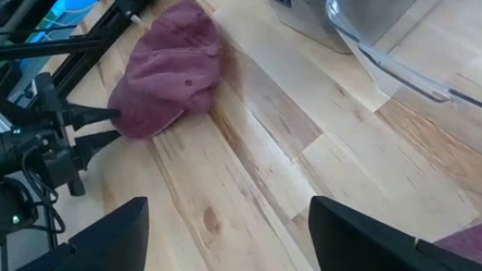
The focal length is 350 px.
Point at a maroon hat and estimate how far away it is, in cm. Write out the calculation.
Location: (169, 77)
Opposite edges: (142, 137), (203, 11)
Span in the image = √((203 − 142)² + (137 − 11)²) = 140 px
True span ≈ 19.5 cm
Distance = focal length × true span ÷ span in the image = 350 × 19.5 ÷ 140 = 48.8 cm
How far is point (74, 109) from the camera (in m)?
0.491
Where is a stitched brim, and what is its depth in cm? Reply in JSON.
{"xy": [148, 112], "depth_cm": 48.1}
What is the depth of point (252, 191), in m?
0.379
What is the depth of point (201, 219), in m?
0.405
